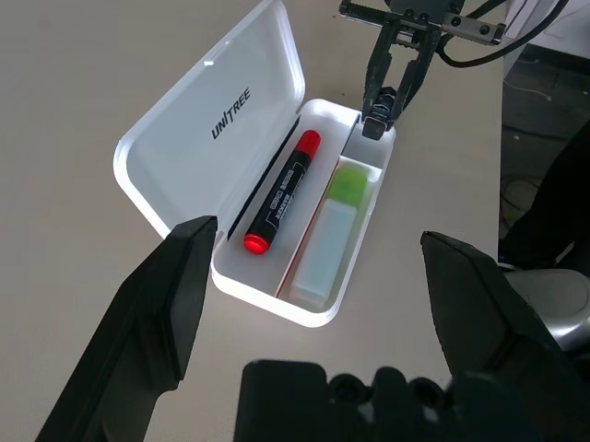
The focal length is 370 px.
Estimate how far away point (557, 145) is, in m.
1.914
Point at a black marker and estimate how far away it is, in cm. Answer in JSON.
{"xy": [287, 191], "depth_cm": 26.6}
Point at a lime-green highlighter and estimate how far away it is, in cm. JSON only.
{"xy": [332, 232], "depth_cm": 25.9}
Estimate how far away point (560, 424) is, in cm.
6.5
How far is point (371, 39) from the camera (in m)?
0.436
